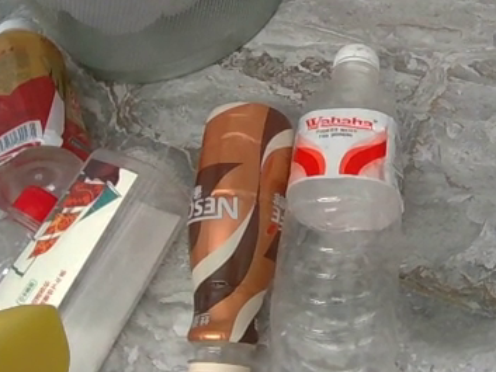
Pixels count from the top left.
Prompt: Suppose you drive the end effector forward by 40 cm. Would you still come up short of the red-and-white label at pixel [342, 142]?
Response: no

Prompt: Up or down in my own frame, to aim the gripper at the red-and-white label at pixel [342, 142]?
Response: down

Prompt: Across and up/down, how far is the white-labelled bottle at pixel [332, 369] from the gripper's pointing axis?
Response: 0.1 cm right; 17.2 cm down

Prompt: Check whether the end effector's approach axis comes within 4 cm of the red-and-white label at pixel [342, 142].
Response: no

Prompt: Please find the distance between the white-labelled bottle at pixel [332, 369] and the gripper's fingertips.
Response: 21.9 cm

